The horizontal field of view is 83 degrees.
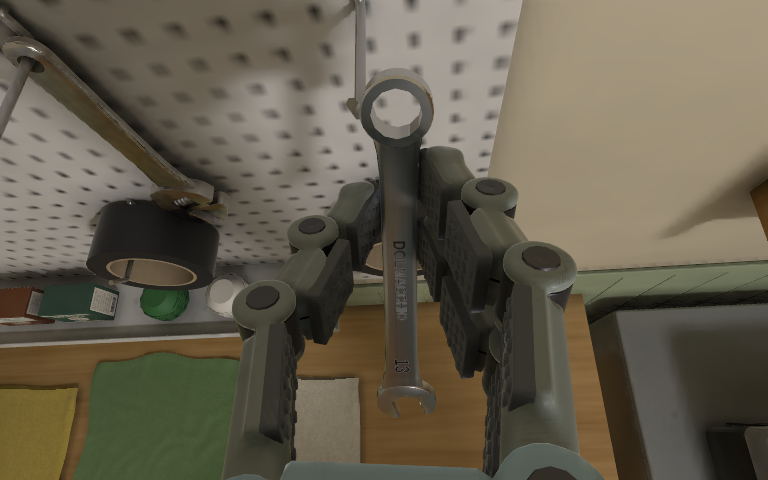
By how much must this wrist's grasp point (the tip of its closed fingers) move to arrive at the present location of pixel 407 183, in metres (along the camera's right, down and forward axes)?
(0.002, -0.011, -0.005)

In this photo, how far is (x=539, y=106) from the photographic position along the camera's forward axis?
0.334 m

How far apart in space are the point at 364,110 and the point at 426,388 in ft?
0.463

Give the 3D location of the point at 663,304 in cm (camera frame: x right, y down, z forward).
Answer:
(65.6, 15.1, 101.8)

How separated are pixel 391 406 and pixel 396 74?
0.534ft

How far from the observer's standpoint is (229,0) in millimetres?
217

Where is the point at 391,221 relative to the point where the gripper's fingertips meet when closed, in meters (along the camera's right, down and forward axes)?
(-0.003, 0.001, 0.004)

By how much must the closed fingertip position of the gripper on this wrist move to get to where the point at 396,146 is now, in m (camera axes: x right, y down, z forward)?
(-0.001, -0.021, -0.015)

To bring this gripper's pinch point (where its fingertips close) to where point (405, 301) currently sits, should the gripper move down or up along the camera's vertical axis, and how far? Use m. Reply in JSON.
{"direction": "down", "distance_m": 0.032}

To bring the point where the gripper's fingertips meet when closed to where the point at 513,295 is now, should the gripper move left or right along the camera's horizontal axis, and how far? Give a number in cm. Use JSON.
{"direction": "right", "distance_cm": 2.0}

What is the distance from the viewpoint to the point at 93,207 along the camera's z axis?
0.427 m

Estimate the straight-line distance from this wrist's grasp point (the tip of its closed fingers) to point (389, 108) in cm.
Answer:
17.3

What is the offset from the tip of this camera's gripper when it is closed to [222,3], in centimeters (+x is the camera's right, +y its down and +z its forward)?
(-8.6, -11.1, 7.2)

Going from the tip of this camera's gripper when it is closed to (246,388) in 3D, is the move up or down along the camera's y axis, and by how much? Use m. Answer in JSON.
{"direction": "down", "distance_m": 0.037}

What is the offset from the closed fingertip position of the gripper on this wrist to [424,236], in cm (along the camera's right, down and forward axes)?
(0.9, 0.6, 0.1)

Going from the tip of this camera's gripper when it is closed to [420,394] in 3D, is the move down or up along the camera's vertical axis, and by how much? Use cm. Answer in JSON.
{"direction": "down", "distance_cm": 8.2}

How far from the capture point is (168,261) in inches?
16.15

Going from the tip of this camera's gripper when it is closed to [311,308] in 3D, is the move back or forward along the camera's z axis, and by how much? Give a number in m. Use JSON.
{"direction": "back", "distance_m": 0.039}

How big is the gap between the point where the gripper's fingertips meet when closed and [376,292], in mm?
704
